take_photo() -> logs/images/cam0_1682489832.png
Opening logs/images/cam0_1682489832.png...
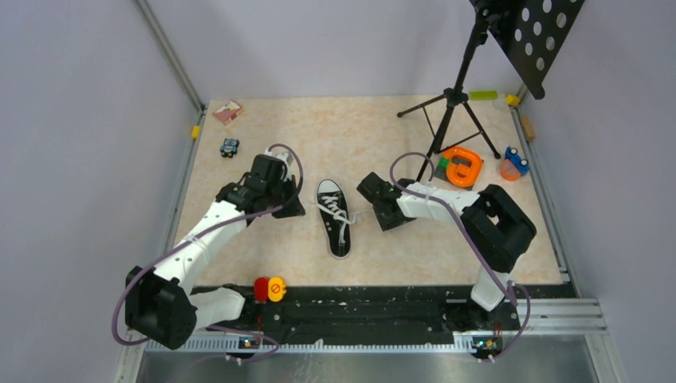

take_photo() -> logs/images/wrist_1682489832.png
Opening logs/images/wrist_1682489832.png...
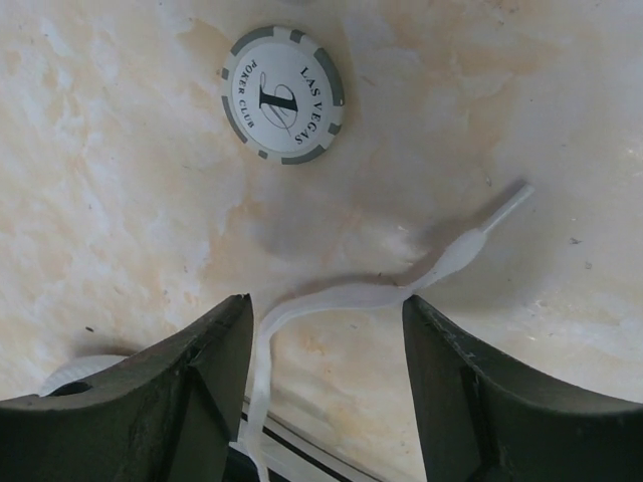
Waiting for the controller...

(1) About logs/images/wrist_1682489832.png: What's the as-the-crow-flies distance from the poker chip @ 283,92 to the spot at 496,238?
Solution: ~7.6 cm
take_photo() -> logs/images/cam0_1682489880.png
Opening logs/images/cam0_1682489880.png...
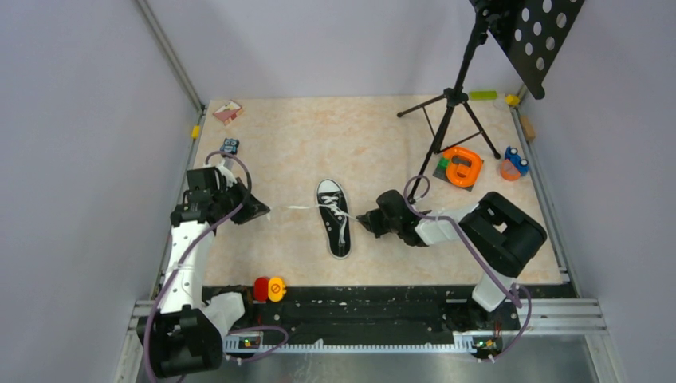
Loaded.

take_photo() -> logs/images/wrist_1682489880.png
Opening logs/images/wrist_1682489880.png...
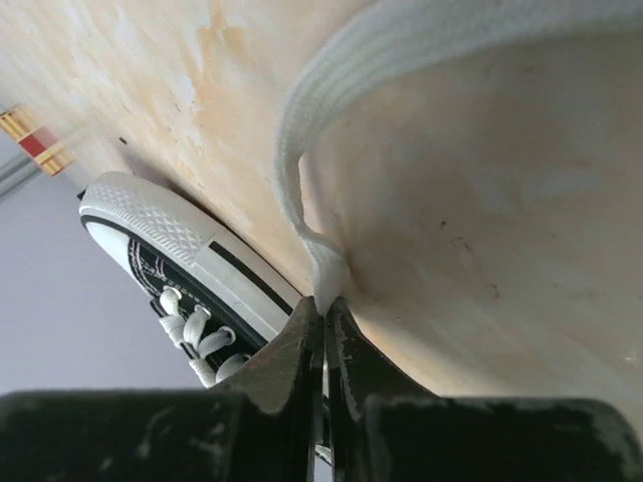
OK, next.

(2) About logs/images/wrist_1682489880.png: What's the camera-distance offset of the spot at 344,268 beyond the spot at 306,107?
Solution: ~4.4 cm
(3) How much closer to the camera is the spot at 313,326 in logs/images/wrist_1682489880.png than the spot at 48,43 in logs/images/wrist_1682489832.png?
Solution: 4.7 cm
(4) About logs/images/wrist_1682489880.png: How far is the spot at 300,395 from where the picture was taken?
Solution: ~6.9 cm
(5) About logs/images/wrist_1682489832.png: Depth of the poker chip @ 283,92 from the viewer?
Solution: ~12.7 cm
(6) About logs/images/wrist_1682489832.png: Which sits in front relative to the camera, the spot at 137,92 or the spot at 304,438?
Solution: the spot at 137,92
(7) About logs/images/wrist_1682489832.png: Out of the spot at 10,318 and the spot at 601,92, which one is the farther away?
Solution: the spot at 10,318
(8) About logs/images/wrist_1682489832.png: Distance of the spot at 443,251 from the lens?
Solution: ~13.5 cm
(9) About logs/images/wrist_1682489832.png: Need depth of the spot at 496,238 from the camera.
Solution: ~12.6 cm
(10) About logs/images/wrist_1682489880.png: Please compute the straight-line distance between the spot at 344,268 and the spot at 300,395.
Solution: ~5.3 cm
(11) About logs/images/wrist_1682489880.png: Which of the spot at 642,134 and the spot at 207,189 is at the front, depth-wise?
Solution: the spot at 642,134
